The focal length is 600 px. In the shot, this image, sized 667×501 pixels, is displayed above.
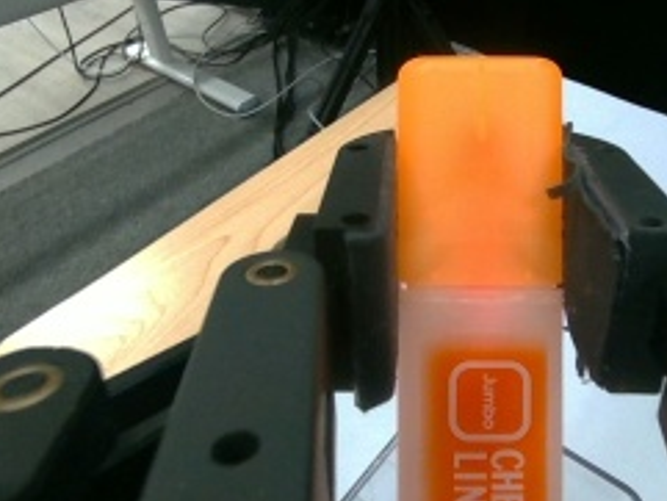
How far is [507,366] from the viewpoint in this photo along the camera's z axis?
0.091 meters

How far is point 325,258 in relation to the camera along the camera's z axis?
0.081 metres

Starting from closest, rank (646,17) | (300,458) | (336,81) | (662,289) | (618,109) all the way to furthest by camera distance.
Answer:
(300,458)
(662,289)
(618,109)
(646,17)
(336,81)

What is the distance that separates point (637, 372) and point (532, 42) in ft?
4.002

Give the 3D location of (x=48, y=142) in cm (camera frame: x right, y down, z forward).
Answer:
(-68.2, -26.5, 159.2)

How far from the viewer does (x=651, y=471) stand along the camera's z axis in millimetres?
232

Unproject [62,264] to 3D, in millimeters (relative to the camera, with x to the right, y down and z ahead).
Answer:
(-523, 26, 1285)

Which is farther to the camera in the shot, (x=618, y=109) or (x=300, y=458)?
(x=618, y=109)

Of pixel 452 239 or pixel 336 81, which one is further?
pixel 336 81

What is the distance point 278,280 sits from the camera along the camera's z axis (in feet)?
0.251

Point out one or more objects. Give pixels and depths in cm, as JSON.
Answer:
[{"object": "orange highlighter", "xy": [480, 325], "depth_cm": 9.2}]

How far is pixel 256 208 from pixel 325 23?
1.470 meters

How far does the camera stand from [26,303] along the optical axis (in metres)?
1.223

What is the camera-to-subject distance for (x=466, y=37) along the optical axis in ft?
4.197

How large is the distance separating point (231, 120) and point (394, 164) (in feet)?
5.149

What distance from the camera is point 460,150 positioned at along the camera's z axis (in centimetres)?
9.2

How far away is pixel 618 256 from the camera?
0.072m

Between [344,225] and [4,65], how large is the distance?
207.4cm
